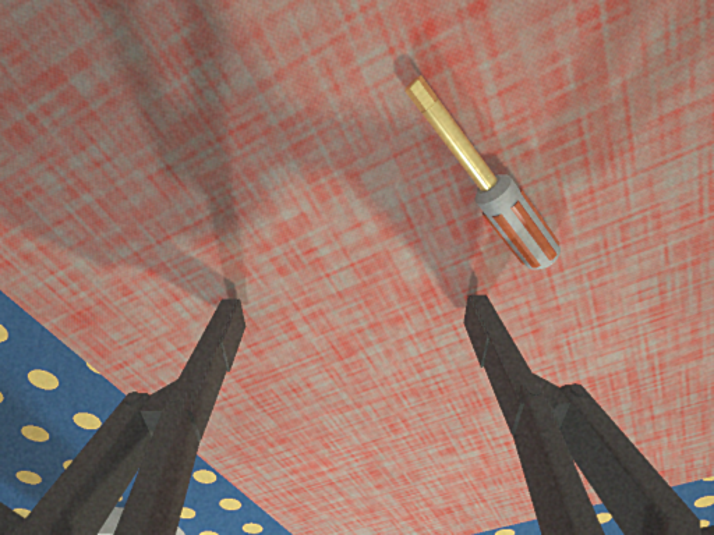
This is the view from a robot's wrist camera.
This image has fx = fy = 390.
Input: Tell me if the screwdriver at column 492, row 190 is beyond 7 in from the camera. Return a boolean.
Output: False
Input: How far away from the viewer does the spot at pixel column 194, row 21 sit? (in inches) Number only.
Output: 5.2
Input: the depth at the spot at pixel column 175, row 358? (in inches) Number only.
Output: 8.4
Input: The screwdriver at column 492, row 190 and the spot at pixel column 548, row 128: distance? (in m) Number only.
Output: 0.033
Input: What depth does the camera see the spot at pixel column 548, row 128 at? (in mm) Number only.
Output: 151
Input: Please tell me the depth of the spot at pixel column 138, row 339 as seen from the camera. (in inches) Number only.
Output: 8.1
